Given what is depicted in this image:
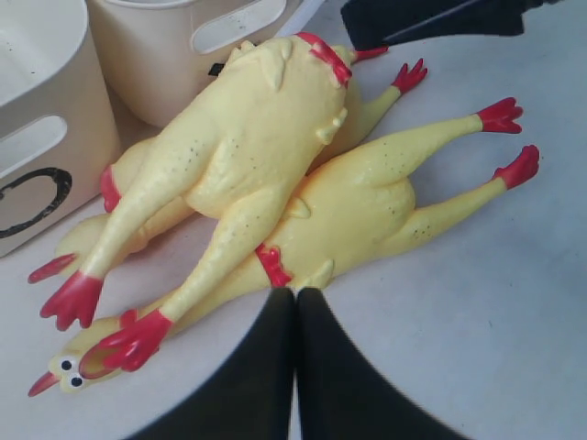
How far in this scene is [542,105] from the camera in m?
0.453

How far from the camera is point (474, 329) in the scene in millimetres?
345

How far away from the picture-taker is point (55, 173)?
0.957 ft

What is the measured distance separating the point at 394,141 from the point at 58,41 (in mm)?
284

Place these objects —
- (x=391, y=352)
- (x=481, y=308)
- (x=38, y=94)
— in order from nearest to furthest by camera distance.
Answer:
(x=38, y=94) → (x=391, y=352) → (x=481, y=308)

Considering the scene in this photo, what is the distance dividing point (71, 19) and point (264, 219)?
156 mm

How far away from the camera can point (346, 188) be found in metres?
0.302

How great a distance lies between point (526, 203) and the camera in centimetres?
40.1

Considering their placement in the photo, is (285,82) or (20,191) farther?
(20,191)

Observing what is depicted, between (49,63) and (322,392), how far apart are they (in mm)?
423

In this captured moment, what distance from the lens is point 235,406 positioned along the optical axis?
0.066 meters

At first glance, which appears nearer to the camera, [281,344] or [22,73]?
[281,344]

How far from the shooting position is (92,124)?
0.289 metres

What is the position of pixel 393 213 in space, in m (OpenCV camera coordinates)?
(0.068, 0.009, 0.306)

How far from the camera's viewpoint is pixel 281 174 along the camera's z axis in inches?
10.56

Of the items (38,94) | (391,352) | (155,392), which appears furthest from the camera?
(391,352)

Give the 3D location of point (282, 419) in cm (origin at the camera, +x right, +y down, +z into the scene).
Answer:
(-0.1, 3.1, 6.5)

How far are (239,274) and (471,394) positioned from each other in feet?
0.614

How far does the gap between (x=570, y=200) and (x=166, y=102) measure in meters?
0.358

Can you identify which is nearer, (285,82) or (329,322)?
(329,322)

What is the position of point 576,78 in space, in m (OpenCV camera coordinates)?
(0.297, -0.126, 0.477)

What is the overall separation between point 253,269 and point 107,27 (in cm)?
17.7

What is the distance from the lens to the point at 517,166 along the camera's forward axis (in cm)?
33.0
